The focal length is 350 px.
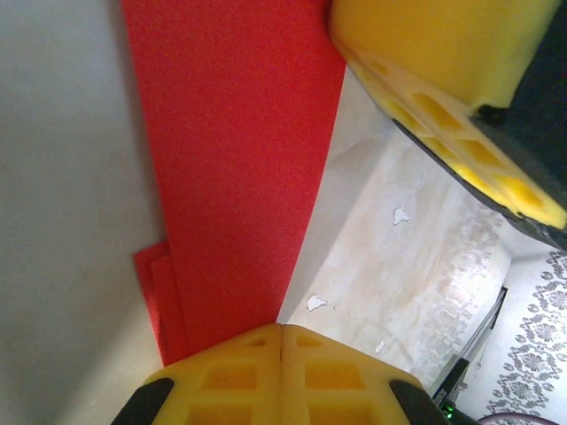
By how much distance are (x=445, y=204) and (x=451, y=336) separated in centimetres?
19.6

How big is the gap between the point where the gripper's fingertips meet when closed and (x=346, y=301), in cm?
3.9

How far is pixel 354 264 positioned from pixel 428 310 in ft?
0.419

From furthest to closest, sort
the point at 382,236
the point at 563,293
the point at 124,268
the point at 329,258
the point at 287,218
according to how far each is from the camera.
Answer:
1. the point at 563,293
2. the point at 382,236
3. the point at 329,258
4. the point at 287,218
5. the point at 124,268

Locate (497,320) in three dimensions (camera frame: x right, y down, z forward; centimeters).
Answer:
(37.2, 17.7, 58.4)

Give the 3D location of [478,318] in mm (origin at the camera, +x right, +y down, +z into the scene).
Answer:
(245, 125, 421)

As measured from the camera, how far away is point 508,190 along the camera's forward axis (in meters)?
0.068

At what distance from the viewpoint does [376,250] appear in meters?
0.130

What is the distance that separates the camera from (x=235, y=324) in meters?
0.080

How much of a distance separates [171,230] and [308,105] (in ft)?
0.125

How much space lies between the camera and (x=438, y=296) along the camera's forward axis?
0.742 feet

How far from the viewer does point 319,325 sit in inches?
4.48

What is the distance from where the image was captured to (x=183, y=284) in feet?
0.217

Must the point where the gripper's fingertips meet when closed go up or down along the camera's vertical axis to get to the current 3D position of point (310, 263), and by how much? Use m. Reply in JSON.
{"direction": "up", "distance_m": 0.021}

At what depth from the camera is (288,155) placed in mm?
74

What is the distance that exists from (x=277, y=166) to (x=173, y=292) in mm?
33

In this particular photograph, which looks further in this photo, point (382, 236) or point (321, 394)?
point (382, 236)

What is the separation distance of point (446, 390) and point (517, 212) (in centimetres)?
37.4

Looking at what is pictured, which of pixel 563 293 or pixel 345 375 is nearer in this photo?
pixel 345 375

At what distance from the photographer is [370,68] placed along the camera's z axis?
0.223ft

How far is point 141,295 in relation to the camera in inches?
2.39

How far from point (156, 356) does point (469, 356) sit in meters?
0.494

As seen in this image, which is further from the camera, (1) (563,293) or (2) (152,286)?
(1) (563,293)

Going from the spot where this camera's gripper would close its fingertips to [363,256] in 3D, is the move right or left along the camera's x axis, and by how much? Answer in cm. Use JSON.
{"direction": "right", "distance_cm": 2.9}

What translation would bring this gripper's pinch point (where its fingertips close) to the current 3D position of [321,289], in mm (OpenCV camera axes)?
(13, -12, 14)

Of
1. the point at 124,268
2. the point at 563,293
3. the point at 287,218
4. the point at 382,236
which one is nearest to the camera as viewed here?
the point at 124,268

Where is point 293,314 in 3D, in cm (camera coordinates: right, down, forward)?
(0.5, 2.9, 10.0)
